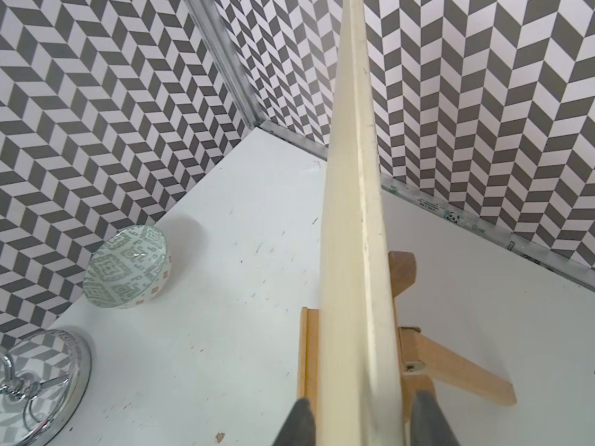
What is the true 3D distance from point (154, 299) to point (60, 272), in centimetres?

The distance is about 16.0 centimetres.

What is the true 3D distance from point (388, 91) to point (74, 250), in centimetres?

The distance is about 51.4 centimetres.

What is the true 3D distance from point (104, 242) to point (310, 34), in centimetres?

The distance is about 44.6 centimetres.

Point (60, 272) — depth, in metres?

Looks like 0.583 metres.

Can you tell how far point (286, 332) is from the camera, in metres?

Approximately 0.464 metres.

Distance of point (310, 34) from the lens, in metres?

Depth: 0.435 metres.

